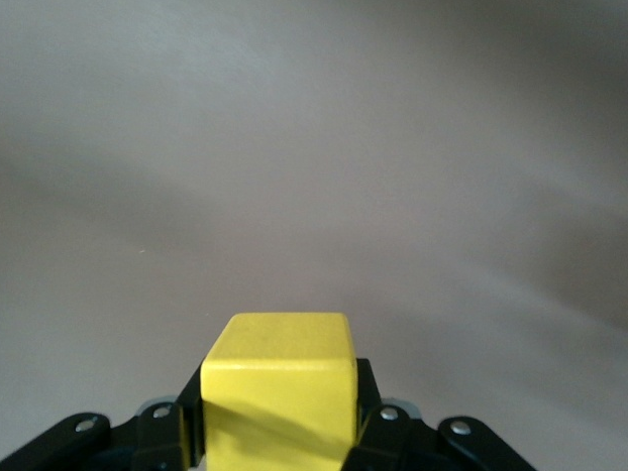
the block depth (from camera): 5 inches
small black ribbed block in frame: no
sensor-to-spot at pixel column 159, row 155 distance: 15 inches
